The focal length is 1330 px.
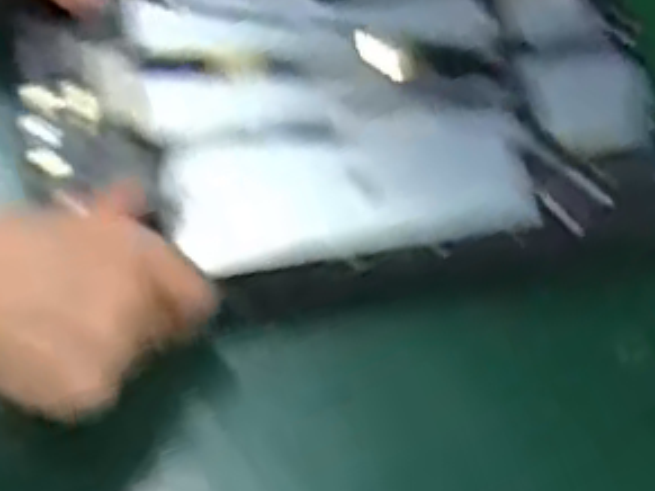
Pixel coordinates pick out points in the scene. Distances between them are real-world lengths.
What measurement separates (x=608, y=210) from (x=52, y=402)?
8.36 inches

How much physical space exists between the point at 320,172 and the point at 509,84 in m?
0.09

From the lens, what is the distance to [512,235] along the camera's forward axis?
1.603 ft

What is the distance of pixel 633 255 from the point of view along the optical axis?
1.594ft

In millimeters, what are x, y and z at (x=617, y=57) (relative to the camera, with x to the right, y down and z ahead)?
(117, -76, 539)

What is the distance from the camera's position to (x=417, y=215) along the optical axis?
19.15 inches

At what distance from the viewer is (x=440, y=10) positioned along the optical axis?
21.64 inches

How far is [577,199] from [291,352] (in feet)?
0.40

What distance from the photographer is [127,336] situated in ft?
1.43

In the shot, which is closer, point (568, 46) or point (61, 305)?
point (61, 305)

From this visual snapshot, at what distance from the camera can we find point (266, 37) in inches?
21.28

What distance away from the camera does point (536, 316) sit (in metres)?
0.49

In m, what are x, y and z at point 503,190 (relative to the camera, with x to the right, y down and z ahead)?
(0.065, -0.021, 0.496)

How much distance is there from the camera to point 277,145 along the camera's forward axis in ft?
1.71

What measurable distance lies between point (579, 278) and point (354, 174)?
3.63 inches

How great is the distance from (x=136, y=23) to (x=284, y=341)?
0.15 meters

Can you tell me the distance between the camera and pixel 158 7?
0.55 meters

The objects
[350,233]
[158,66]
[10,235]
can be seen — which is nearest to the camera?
[10,235]

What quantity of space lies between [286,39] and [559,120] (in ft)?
0.37

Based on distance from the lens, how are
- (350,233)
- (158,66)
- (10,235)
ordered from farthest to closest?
1. (158,66)
2. (350,233)
3. (10,235)

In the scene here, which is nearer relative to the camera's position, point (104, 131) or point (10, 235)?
point (10, 235)

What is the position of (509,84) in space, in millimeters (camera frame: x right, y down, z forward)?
(73, -64, 532)
